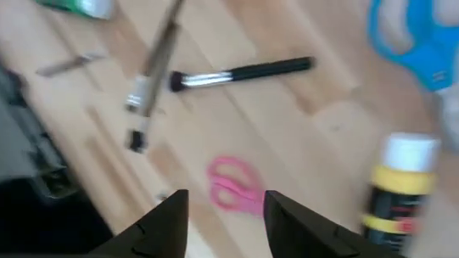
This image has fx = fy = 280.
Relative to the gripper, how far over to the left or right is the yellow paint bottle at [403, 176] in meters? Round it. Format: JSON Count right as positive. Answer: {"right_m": 0.12}
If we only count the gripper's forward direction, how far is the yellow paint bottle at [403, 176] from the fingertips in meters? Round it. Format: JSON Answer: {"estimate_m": 0.07}
